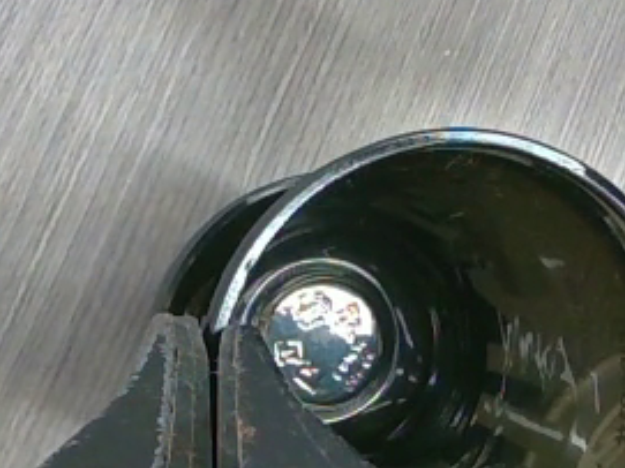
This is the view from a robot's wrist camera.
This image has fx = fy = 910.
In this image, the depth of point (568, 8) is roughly 35.1 cm.
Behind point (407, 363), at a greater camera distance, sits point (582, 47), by 12.2 cm.
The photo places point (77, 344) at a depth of 29.0 cm.
